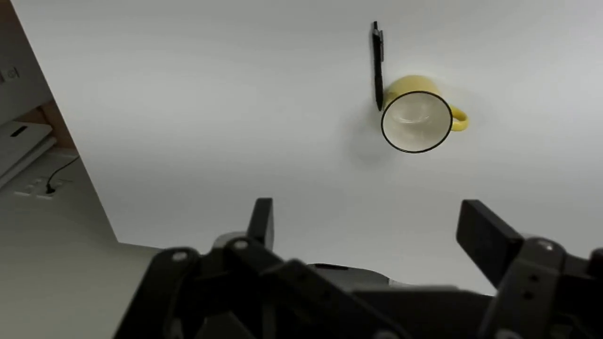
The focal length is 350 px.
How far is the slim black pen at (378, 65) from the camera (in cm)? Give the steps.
Real span: about 13.8 cm
Edges: (376, 21), (381, 110)
Apparent span = sqrt((381 - 376)^2 + (110 - 21)^2) = 89 px
Depth = focal length * real span / apparent span = 350 * 13.8 / 89 = 54.3 cm
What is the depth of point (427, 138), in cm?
53.0
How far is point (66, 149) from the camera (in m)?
1.459
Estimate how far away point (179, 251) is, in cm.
10.8
